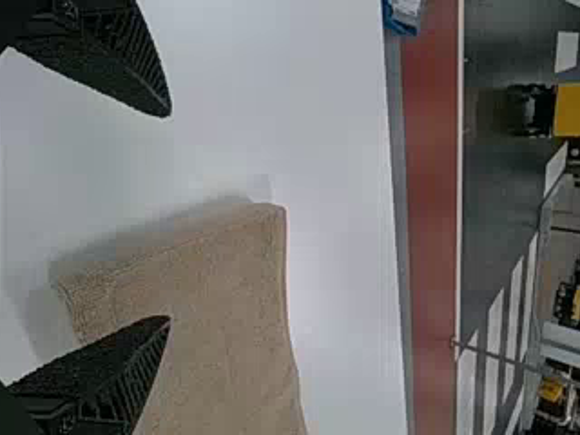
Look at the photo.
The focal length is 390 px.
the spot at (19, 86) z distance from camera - 0.24 metres.
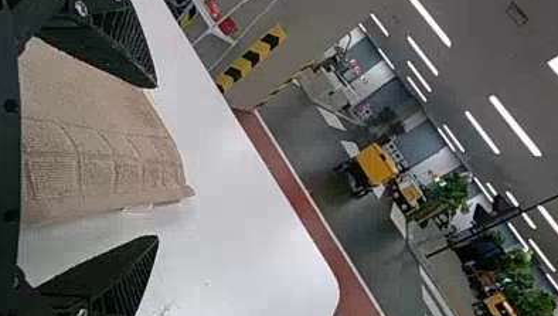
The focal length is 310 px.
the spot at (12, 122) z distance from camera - 0.11 metres.
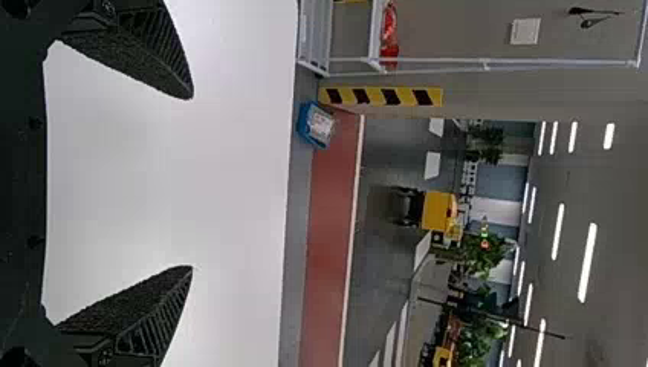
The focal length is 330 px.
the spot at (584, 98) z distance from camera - 1.58 metres.
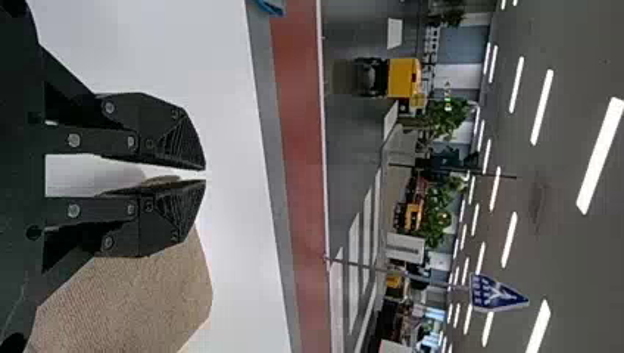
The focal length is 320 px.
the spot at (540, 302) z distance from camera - 4.43 metres.
